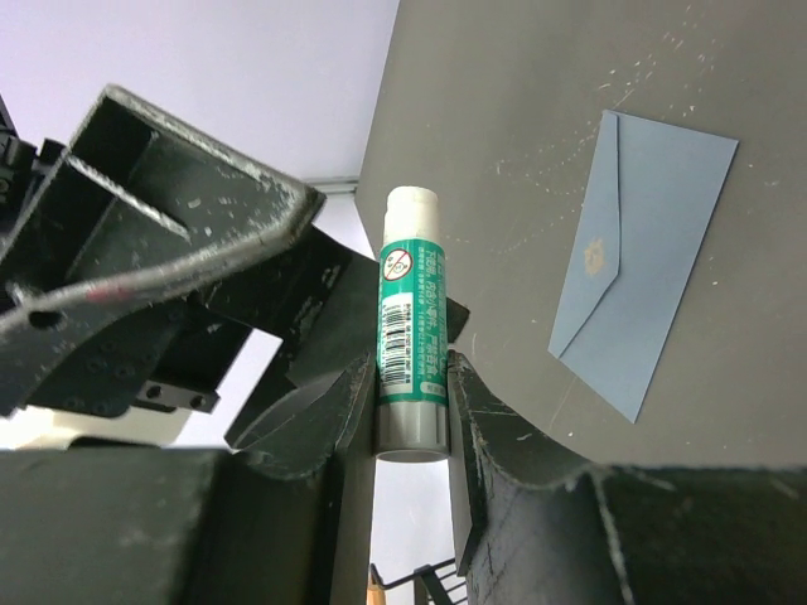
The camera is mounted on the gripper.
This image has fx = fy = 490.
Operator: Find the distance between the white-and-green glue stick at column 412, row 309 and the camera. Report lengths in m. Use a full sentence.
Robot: From the lens, the white-and-green glue stick at column 412, row 309 is about 0.131 meters away.
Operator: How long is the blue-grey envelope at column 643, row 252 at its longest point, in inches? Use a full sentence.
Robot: Measured along its longest side, the blue-grey envelope at column 643, row 252 is about 8.6 inches.
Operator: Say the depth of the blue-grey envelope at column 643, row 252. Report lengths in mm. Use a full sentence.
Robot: From the lens, the blue-grey envelope at column 643, row 252 is about 358 millimeters away.
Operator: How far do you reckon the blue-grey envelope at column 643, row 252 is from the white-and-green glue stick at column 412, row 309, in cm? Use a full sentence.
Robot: The white-and-green glue stick at column 412, row 309 lies at a distance from the blue-grey envelope at column 643, row 252 of about 28.6 centimeters.
